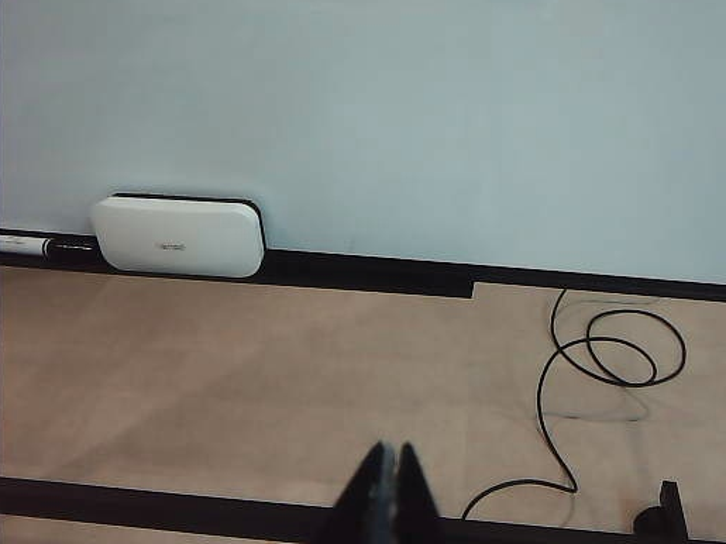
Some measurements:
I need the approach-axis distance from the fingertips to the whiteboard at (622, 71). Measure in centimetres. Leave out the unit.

34

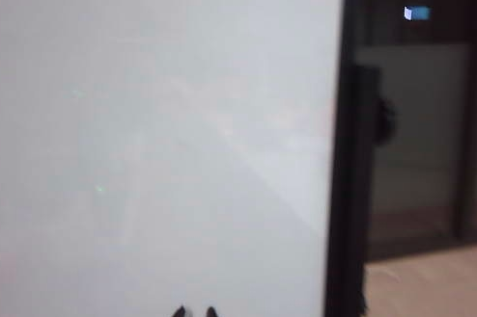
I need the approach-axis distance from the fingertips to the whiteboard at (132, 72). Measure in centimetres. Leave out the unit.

27

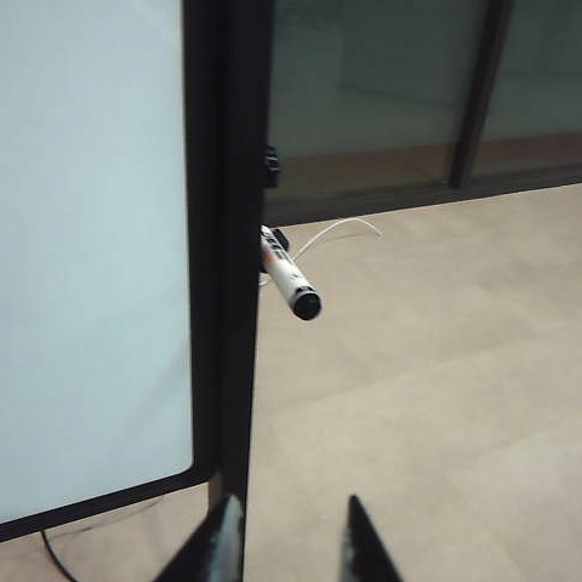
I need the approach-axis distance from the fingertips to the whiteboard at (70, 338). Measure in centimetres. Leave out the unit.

17

